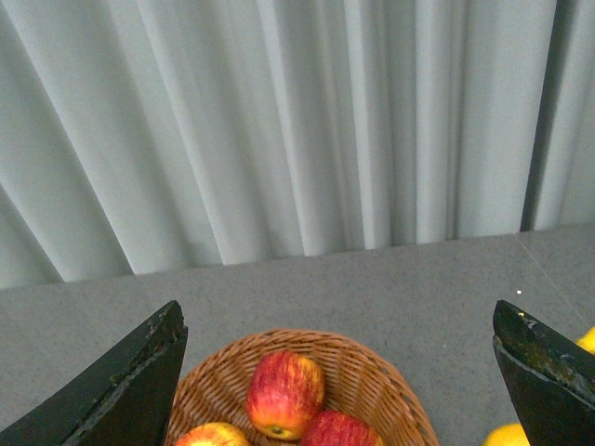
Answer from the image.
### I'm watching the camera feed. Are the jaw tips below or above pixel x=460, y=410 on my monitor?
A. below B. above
B

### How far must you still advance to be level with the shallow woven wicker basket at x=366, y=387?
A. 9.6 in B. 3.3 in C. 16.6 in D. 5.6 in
D

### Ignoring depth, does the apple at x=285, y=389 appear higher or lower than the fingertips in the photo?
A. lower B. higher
A

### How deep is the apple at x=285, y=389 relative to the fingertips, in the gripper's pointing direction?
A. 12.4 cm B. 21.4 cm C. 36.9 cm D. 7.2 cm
A

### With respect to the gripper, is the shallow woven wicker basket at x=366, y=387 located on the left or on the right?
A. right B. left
A

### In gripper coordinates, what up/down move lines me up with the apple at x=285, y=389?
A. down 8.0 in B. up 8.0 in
A

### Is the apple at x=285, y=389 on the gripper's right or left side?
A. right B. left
B

